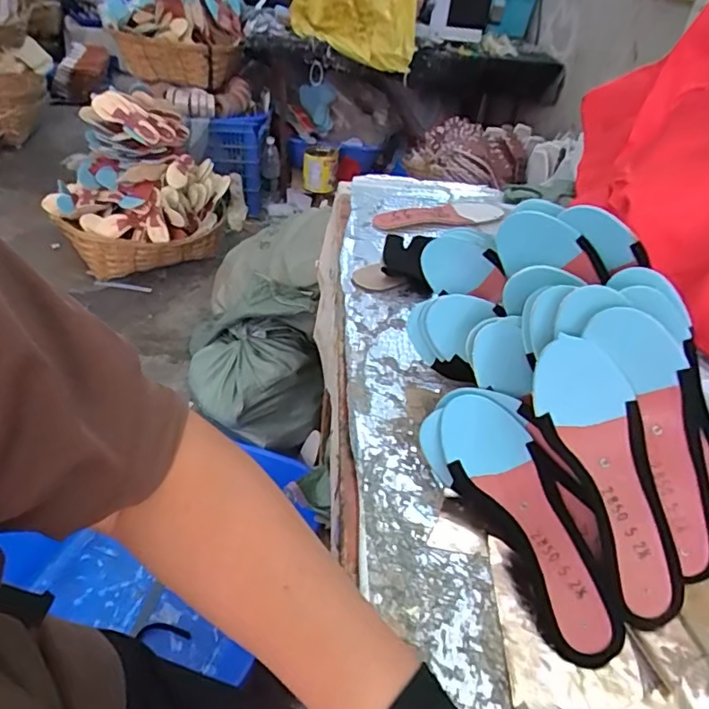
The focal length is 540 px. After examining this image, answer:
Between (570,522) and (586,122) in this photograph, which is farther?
(586,122)

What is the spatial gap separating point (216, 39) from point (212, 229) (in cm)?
92.4

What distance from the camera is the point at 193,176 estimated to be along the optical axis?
1.999m

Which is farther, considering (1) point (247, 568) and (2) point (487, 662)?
(2) point (487, 662)

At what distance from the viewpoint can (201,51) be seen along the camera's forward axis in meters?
2.329

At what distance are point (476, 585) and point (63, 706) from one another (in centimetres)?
28.2

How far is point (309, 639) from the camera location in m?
0.256

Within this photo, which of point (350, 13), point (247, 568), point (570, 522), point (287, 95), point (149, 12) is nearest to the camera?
point (247, 568)

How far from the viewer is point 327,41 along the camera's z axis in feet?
7.380

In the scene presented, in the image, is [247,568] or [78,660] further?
[78,660]

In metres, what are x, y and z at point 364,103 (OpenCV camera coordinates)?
(0.047, -1.157, 2.496)

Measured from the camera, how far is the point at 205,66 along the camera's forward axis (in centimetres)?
235.7

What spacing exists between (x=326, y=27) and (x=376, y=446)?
7.030 feet

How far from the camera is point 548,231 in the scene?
1.655 ft

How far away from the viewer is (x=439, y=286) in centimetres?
60.4

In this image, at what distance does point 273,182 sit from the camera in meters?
2.636

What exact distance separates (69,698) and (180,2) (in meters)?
2.749

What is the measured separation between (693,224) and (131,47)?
239.9 centimetres

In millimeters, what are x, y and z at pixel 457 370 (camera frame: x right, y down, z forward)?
(100, 15, 523)

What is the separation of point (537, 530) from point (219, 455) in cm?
24.2

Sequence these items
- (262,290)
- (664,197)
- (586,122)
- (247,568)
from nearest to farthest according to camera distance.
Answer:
(247,568) < (664,197) < (586,122) < (262,290)

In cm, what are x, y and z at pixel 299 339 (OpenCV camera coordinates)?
(-12.5, -3.3, 122.6)

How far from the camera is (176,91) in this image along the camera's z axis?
239.1cm
